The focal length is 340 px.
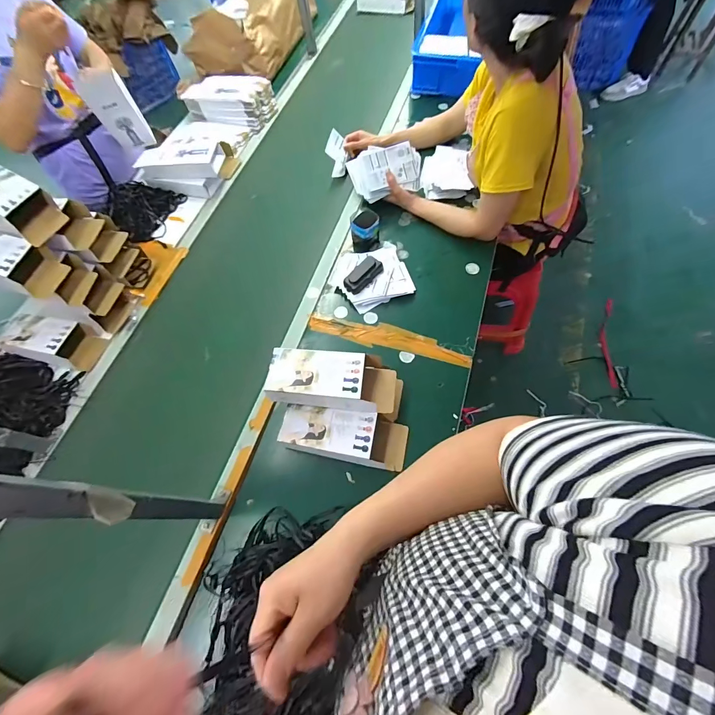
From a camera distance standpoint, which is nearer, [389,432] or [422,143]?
[389,432]

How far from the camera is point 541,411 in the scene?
1.44m

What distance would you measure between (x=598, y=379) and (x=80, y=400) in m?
1.78

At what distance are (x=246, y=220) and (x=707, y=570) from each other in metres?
1.17

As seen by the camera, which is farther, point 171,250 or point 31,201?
point 171,250

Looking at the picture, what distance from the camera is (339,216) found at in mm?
1018

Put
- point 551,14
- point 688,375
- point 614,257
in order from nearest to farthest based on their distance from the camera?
point 551,14
point 688,375
point 614,257

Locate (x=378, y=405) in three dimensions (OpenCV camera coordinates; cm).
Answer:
(4.3, 9.8, 69.3)

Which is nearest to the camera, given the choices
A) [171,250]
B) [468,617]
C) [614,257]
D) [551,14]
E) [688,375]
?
[468,617]

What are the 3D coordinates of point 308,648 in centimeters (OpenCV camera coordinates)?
(-3.9, 23.4, 27.2)

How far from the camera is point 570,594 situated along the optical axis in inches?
6.78

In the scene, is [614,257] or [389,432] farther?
[614,257]

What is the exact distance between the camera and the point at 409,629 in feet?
0.76

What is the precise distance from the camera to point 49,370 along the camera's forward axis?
85.0 cm

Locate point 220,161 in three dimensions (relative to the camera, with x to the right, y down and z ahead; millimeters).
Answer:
(-430, -614, 1061)

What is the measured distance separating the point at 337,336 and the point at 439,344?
0.801 feet

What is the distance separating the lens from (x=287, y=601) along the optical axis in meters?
0.27

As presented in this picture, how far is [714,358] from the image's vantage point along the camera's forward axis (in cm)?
138.0

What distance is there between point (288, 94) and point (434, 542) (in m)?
1.56

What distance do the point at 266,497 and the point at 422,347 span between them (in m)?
0.47

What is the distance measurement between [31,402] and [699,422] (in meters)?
2.34

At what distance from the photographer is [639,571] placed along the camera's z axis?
0.15m

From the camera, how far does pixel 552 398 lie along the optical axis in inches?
57.19
